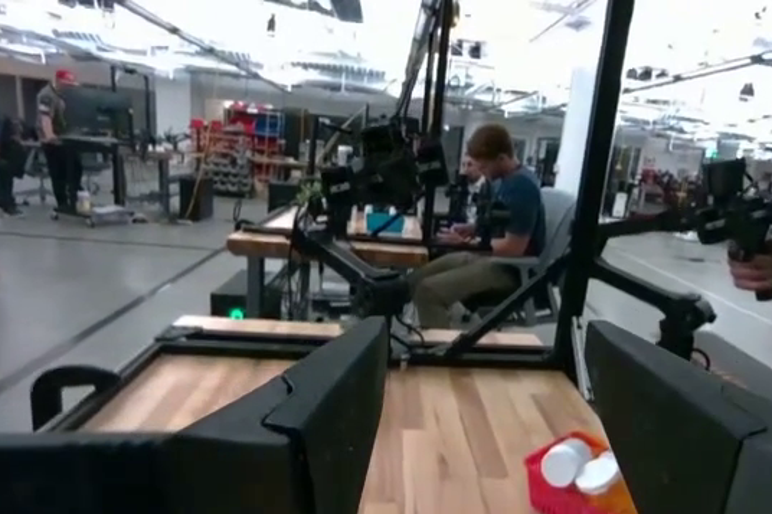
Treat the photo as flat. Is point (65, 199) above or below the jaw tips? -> above
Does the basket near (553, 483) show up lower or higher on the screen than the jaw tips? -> lower
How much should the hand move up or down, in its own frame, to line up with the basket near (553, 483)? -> down 323 mm
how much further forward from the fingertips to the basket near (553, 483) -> 279 mm
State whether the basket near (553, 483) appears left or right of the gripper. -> right
